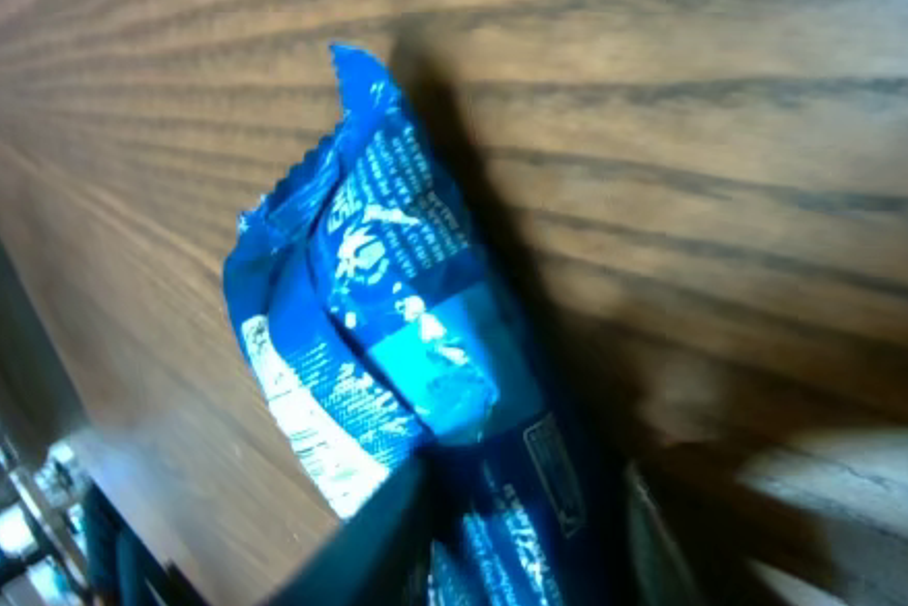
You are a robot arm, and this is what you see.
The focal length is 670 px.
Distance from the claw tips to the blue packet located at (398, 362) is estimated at 2.8 cm.
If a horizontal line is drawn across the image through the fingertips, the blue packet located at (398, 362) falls above it.
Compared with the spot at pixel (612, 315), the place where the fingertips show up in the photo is lower.
